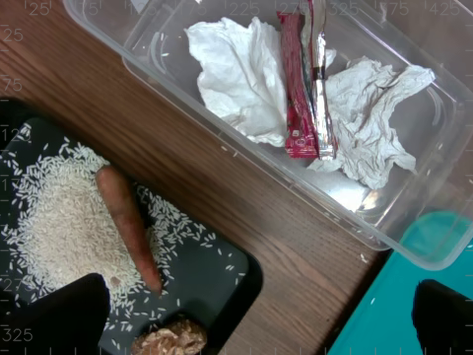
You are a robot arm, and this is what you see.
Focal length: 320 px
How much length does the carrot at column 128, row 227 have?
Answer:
119 millimetres
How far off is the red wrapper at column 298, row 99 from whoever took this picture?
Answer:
262 millimetres
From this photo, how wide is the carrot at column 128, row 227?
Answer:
22 millimetres
